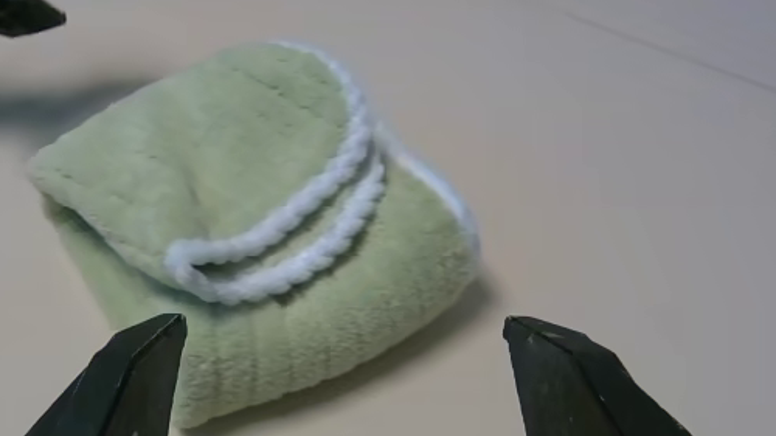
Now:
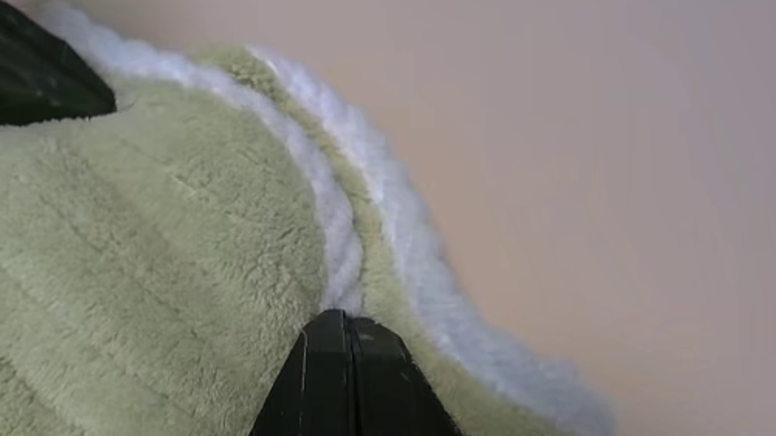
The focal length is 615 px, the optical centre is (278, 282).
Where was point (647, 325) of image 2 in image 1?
[485, 240]
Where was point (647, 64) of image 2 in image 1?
[533, 152]
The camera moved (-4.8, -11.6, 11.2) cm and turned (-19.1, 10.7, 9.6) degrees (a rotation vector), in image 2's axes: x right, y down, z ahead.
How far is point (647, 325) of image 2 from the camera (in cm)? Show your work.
Same point in image 1: (485, 240)
Lens distortion: small
Without the rotation = (485, 240) rotated by (19.1, -10.7, -9.6) degrees = (348, 1)
Shift in y = 1 - 325 = -324 px
Pixels from centre = 1 - 282 = -281 px
Depth = (focal length · move down - pixels from centre · move ahead) / shift = (615 · (-11.6) - (-281) · 11.2) / (-324) = (-7134 - (-3147.2)) / (-324) = -3986.8 / (-324) = 12.3 cm
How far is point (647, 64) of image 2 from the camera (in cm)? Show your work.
Same point in image 1: (533, 152)
Lens distortion: small
Without the rotation = (533, 152) rotated by (19.1, -10.7, -9.6) degrees = (388, -109)
Shift in x = 388 - 647 = -259 px
Pixels from centre = 388 - 278 = 110 px
Depth = (focal length · move right - pixels from centre · move ahead) / shift = (615 · (-4.8) - 110 · 11.2) / (-259) = (-2952 - 1232) / (-259) = -4184 / (-259) = 16.2 cm
